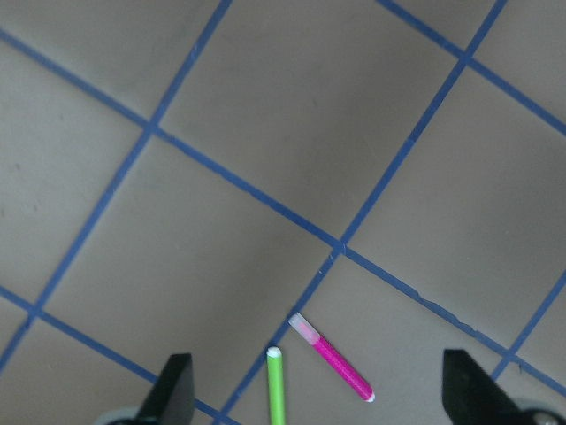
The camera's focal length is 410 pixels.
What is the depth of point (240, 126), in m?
0.430
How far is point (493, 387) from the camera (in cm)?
11.7
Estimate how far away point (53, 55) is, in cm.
41.4
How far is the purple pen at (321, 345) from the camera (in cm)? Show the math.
True span ~ 13.7 cm
Edge pixels: (292, 315), (373, 400)
Span in pixels = sqrt((373 - 292)**2 + (400 - 315)**2) = 117 px
Distance from the camera = focal length * true span / span in pixels = 410 * 13.7 / 117 = 48.0 cm
